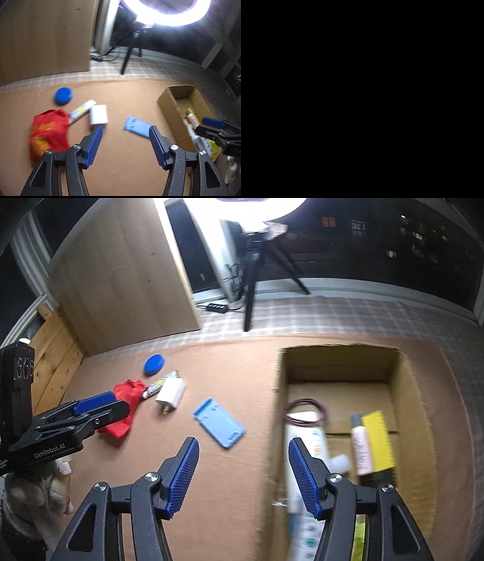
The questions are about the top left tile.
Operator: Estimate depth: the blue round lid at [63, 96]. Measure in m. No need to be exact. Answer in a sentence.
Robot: The camera sees the blue round lid at [63, 96] at a depth of 0.24 m.
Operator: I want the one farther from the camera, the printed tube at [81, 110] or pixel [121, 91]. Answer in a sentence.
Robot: Between the printed tube at [81, 110] and pixel [121, 91], the object deeper in the scene is pixel [121, 91].
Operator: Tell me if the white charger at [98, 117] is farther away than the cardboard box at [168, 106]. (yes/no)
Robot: no
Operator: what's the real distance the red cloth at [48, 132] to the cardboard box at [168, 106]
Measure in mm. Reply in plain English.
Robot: Straight-line distance, the red cloth at [48, 132] to the cardboard box at [168, 106]: 286 mm.
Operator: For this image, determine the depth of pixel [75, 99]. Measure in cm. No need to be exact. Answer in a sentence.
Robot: The range from the camera to pixel [75, 99] is 25 cm.
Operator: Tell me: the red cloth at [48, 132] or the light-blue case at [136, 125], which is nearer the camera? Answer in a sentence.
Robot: Between the red cloth at [48, 132] and the light-blue case at [136, 125], the lens is nearest to the red cloth.
